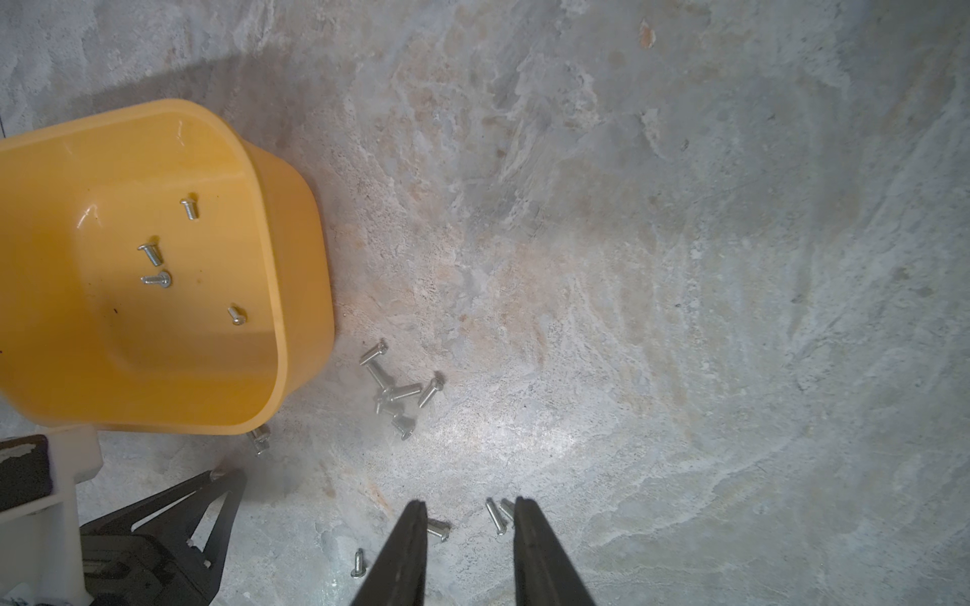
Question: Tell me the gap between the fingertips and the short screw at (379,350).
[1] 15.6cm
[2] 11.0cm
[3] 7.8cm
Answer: [1]

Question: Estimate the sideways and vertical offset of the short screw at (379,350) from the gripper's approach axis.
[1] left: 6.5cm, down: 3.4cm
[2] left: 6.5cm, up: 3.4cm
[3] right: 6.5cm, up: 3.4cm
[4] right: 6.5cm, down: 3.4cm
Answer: [1]

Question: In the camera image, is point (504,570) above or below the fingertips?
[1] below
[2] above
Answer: [1]

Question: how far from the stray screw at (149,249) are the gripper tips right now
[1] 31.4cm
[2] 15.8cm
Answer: [1]

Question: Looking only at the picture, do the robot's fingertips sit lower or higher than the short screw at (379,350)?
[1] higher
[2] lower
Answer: [2]

